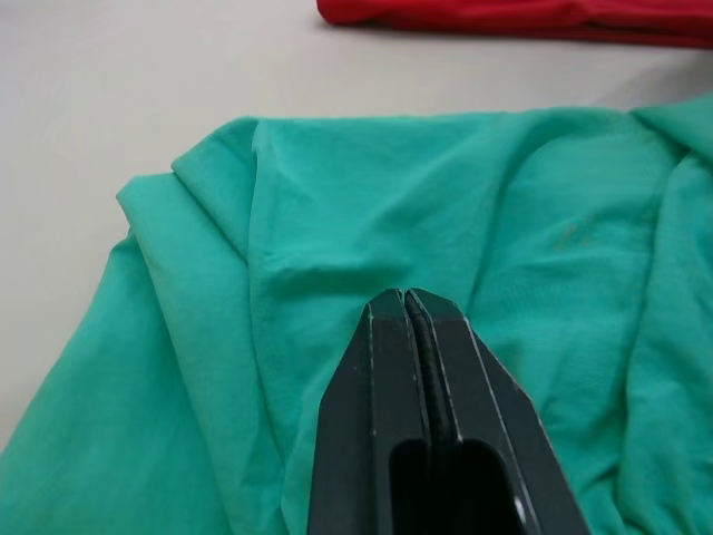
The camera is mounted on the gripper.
Range to pixel 232,417? Answer in cm.
It's 8.9 centimeters away.
What's the camera's distance to pixel 263,488? Answer in cm.
8.5 centimeters, roughly.
Need depth of pixel 579,495 from the camera. Answer in cm.
8.3 centimeters from the camera.
Estimate depth: pixel 619,305. Answer in cm.
The depth is 10.2 centimeters.
Estimate the camera's range to pixel 596,450. Answer in cm.
8.7 centimeters, roughly.
how far between pixel 263,488 and pixel 59,373
Answer in cm.
I get 5.4 centimeters.
From the camera, how far is pixel 59,373? Answer in cm.
I'd say 9.8 centimeters.
